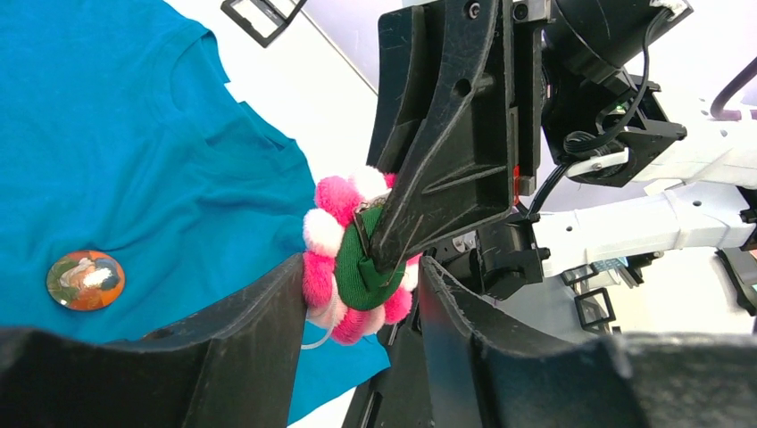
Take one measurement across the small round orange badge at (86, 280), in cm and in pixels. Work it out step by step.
Physical span ≈ 4.2 cm
Edge pixels: (86, 251), (86, 310)
Span in pixels = 310 - 251 = 59 px
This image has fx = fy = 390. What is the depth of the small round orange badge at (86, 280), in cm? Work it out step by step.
Distance = focal length × physical span / span in pixels = 390 × 4.2 / 59 = 27.8 cm
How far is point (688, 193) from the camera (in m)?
0.390
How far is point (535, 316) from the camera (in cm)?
69.1
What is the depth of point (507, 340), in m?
0.071
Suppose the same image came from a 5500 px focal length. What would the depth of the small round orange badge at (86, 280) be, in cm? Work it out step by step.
Distance = focal length × physical span / span in pixels = 5500 × 4.2 / 59 = 391.5 cm
